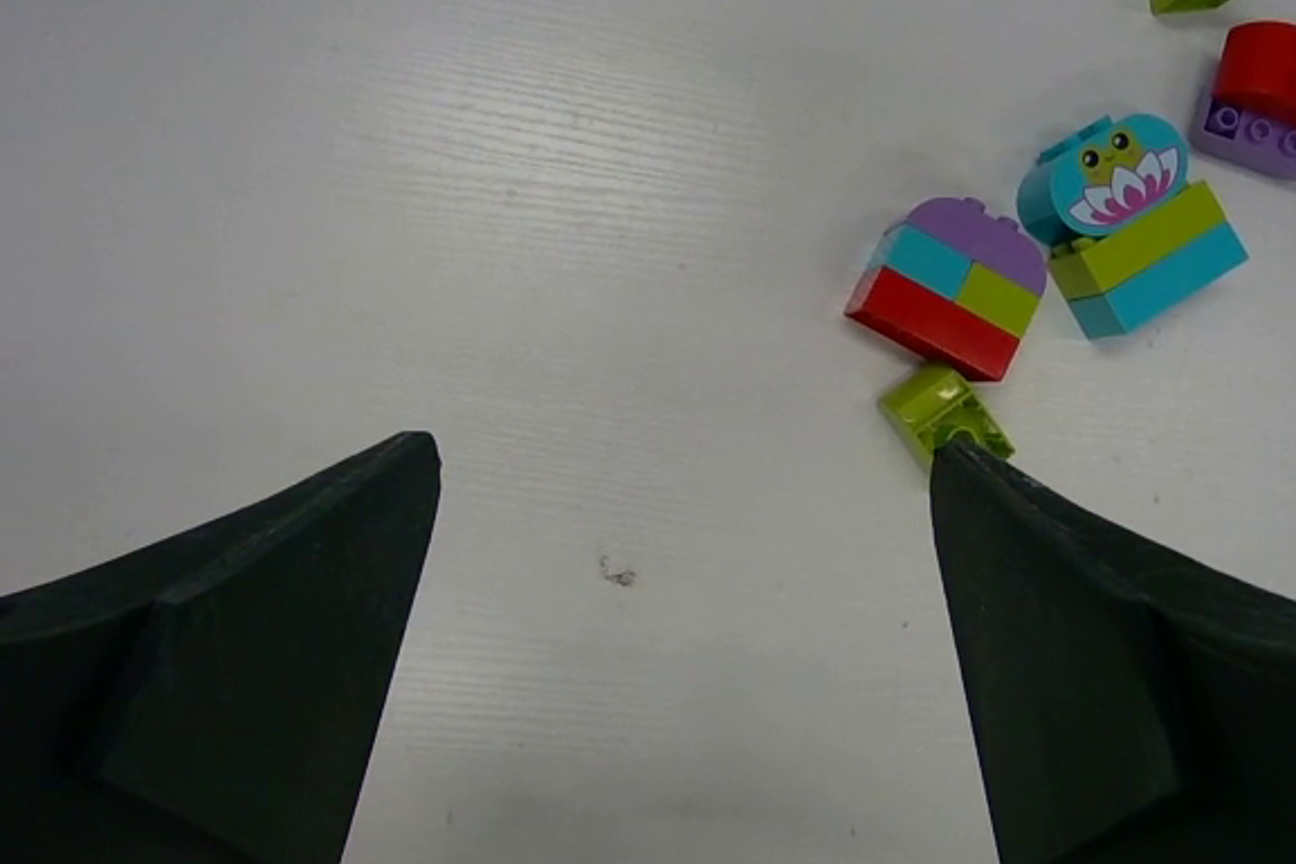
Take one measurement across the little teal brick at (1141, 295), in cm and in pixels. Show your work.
Real size: about 7.0 cm
Opposite edges: (1080, 327), (1240, 245)
Apparent size = sqrt((1240 - 1080)^2 + (327 - 245)^2) = 180 px
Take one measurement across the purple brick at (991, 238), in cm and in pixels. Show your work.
Real size: about 5.5 cm
Opposite edges: (925, 202), (1045, 268)
Apparent size = sqrt((1045 - 925)^2 + (268 - 202)^2) = 137 px
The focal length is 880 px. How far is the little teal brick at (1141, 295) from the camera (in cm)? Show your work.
Depth = focal length * real size / apparent size = 880 * 7.0 / 180 = 34.2 cm
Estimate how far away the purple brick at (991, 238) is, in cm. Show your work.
Depth = focal length * real size / apparent size = 880 * 5.5 / 137 = 35.3 cm
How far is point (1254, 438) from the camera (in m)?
0.383
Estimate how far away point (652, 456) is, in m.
0.359
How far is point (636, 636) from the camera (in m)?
0.356
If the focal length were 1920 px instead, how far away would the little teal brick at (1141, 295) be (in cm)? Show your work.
Depth = focal length * real size / apparent size = 1920 * 7.0 / 180 = 74.7 cm
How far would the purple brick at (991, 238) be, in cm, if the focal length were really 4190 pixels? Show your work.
Depth = focal length * real size / apparent size = 4190 * 5.5 / 137 = 168.2 cm
